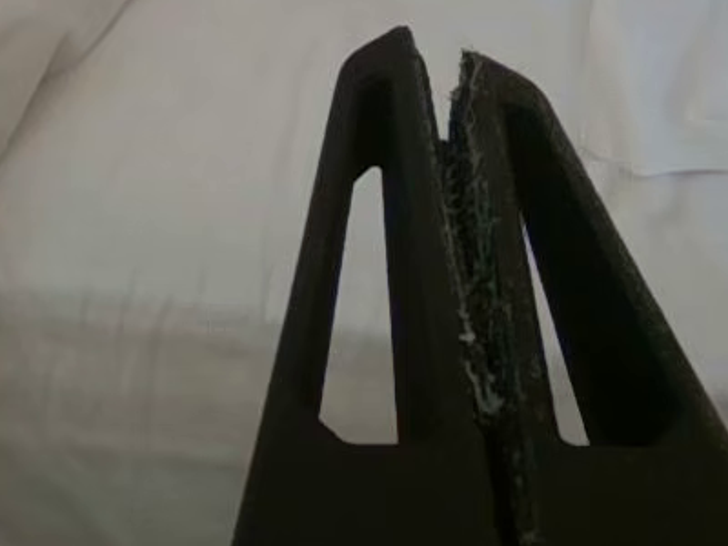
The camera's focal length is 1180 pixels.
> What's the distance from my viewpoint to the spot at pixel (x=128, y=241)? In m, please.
0.413
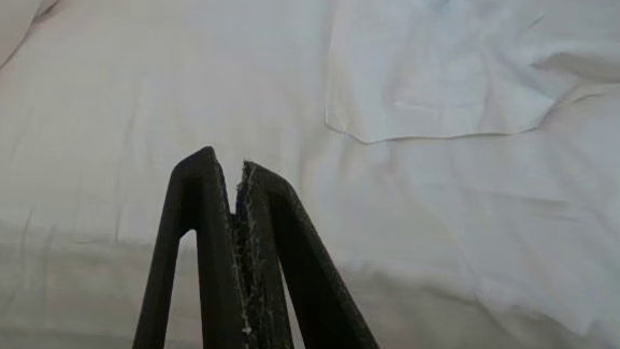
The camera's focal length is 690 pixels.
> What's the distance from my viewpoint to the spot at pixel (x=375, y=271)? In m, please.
0.353
